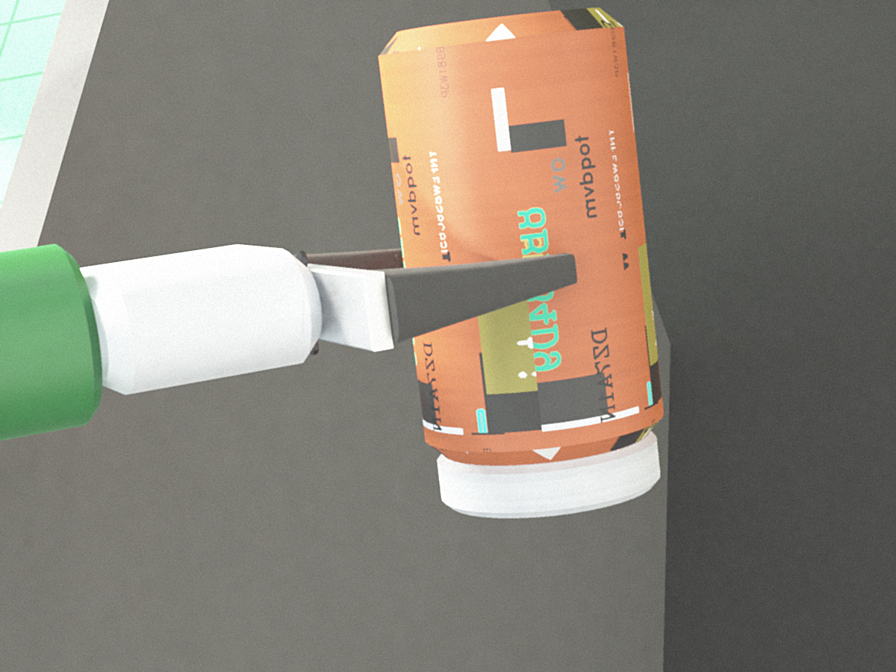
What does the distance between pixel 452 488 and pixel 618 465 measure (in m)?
0.05

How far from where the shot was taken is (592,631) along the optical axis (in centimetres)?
134.6

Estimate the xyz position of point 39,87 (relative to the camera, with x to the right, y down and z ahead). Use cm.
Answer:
(-15.3, -9.3, 69.1)

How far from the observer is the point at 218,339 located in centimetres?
46.0

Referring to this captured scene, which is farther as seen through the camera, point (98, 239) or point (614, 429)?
point (98, 239)

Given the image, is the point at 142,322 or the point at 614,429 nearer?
the point at 142,322

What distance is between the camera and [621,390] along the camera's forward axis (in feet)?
1.67

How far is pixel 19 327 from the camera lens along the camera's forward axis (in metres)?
0.45

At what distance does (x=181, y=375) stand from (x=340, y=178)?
48.6 centimetres

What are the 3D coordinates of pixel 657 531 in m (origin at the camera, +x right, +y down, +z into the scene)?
(0.184, 0.172, 1.617)

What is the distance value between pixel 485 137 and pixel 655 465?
109mm

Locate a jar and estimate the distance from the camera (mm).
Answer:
(521, 185), 494 mm

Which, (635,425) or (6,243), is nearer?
(635,425)

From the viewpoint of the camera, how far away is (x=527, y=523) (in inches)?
47.57

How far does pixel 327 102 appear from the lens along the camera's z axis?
36.75 inches

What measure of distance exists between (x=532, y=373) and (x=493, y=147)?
2.45 inches

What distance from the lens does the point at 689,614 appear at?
1.60 metres

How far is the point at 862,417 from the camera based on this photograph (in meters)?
1.66
